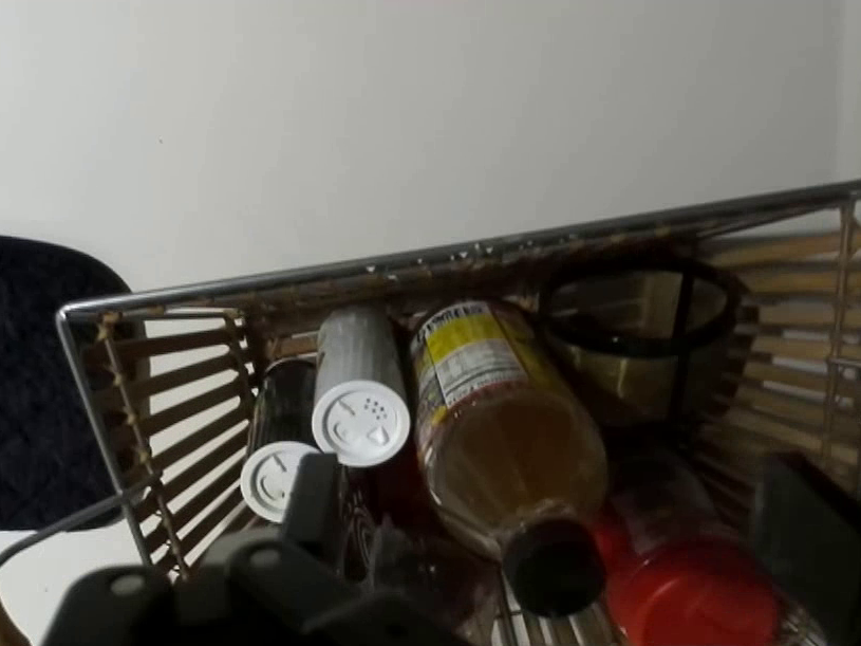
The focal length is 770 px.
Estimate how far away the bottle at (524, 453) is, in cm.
29.1
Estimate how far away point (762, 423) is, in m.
0.40
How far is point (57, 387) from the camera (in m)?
0.40
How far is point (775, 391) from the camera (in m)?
0.39
